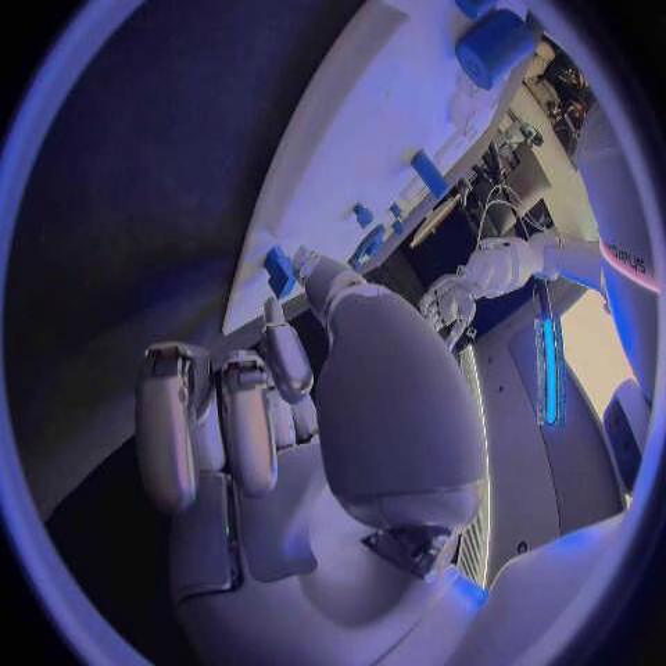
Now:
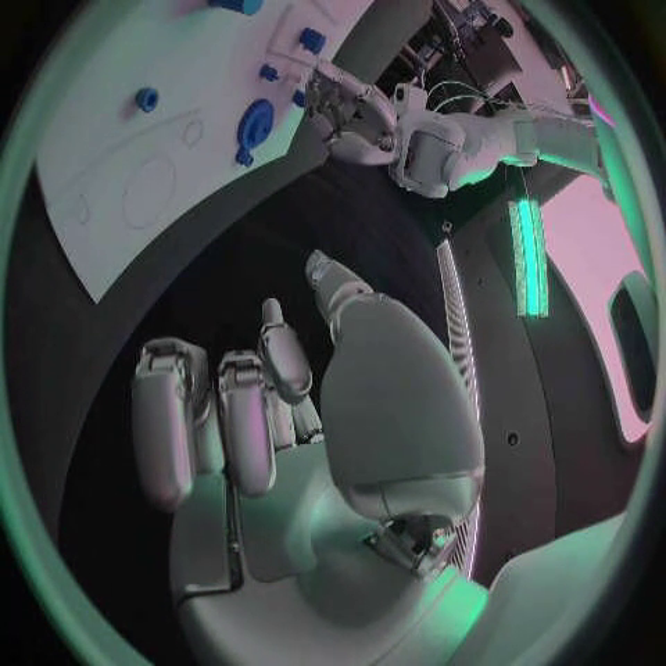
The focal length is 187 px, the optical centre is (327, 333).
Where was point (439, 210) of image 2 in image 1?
hidden
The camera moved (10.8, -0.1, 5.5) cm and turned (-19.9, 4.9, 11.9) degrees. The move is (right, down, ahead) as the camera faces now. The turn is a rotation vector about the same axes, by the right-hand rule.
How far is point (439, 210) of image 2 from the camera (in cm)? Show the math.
Match in image 1: hidden, so can't triangulate
Depth ≈ 227.9 cm
